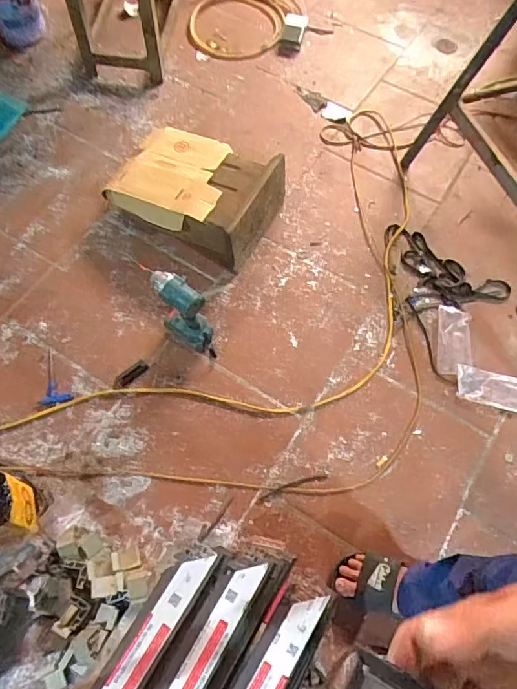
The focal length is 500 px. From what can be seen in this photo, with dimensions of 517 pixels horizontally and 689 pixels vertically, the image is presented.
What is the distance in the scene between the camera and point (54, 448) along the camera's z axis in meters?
1.165

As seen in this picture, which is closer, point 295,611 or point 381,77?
point 295,611

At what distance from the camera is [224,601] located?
0.854m

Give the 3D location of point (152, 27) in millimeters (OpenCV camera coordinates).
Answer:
(-316, -942, 1491)

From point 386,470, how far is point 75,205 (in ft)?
3.680

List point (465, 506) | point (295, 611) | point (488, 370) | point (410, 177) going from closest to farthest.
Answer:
point (295, 611), point (465, 506), point (488, 370), point (410, 177)

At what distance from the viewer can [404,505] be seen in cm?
113.7

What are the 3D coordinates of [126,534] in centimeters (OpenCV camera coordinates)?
(-28.4, 41.0, 108.5)

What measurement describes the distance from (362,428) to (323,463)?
0.129m

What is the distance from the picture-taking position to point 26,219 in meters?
1.432

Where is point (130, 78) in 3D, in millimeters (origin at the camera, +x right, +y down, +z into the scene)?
(-413, -856, 1615)

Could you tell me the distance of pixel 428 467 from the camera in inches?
46.44

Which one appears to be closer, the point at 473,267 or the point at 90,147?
the point at 473,267

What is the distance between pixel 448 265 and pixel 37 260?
1134 mm

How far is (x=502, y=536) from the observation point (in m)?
1.101

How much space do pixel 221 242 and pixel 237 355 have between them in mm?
297

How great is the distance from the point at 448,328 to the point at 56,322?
102.0cm

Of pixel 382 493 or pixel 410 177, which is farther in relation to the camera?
pixel 410 177

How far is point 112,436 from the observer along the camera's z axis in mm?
1177

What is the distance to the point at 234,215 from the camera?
4.224 feet

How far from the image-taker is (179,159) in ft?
4.499

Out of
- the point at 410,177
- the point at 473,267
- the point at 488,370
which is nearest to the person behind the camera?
the point at 488,370

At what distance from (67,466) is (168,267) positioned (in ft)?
1.850
